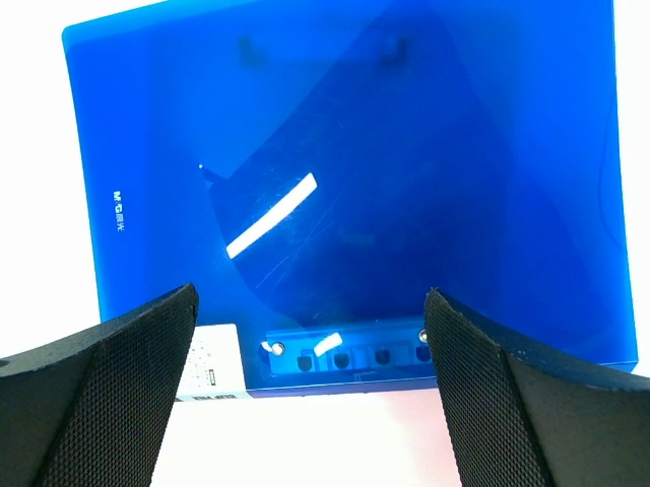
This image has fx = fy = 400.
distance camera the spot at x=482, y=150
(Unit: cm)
21.8 cm.

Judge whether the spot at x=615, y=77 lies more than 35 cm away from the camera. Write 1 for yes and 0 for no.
0

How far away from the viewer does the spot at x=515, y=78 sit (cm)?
21.2 cm.

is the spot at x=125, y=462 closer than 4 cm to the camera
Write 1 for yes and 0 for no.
0

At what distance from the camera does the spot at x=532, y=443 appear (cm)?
7.1 cm.

